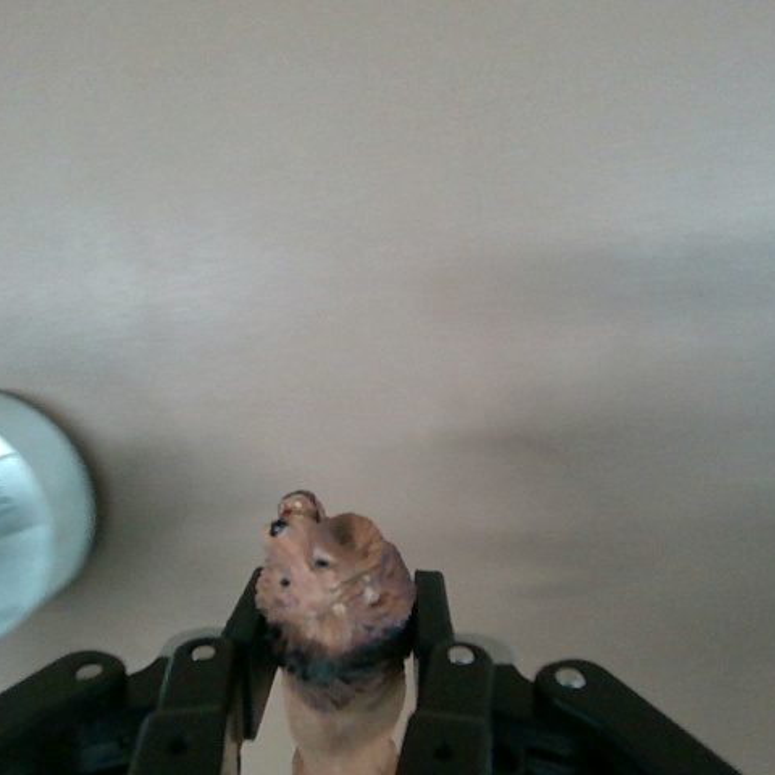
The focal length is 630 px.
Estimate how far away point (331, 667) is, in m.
0.123
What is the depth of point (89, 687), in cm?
10.6
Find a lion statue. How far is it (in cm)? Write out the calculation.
Location: (336, 601)
Opposite edges: (273, 632), (404, 632)
Apparent size = 404 − 273 = 131 px
True size ≈ 2.7 cm
Depth = focal length × true size / apparent size = 630 × 2.7 / 131 = 13.0 cm
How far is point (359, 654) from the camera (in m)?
0.123
